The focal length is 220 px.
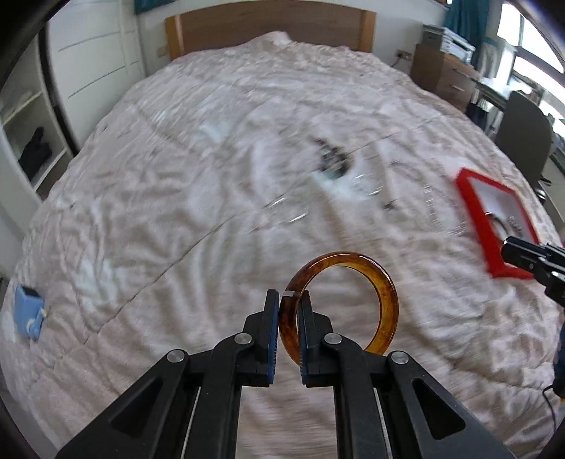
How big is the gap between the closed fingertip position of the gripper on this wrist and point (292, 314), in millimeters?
23

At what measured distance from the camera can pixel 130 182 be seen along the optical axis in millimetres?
284

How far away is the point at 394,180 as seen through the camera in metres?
0.285

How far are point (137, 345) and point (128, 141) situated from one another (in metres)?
0.486

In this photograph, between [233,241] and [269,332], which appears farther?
[233,241]

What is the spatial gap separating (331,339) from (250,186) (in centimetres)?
23.0

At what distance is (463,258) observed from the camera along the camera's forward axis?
0.715 feet

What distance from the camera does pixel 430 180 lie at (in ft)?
0.972

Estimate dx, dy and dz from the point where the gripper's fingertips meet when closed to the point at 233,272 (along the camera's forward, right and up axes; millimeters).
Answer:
(74, -51, 4)

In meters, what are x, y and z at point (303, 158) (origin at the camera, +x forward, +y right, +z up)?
(0.307, 0.024, 0.121)

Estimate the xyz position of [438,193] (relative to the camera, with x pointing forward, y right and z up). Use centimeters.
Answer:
(28.0, 24.0, 7.5)

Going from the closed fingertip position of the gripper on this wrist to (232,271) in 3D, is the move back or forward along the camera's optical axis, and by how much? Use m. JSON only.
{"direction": "forward", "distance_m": 0.075}

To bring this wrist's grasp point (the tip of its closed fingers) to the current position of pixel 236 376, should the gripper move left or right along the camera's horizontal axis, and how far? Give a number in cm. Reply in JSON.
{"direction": "left", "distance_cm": 1.7}

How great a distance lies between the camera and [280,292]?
199mm

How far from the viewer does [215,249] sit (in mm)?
213

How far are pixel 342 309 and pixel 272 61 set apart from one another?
1.080 meters

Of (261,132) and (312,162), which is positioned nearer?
(312,162)

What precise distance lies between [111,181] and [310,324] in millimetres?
420

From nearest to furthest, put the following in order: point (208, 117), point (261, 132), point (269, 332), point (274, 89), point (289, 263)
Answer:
point (269, 332), point (289, 263), point (261, 132), point (208, 117), point (274, 89)

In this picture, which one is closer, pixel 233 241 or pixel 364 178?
pixel 233 241

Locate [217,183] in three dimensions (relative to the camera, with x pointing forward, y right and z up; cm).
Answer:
(26.9, -9.2, 7.4)

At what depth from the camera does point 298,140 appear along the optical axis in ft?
1.105

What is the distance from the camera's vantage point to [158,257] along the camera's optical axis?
8.14 inches

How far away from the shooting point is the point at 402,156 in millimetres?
324

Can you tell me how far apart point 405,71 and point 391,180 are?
1.985 m

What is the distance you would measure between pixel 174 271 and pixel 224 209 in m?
0.089

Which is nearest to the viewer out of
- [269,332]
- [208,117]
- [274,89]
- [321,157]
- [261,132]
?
[269,332]
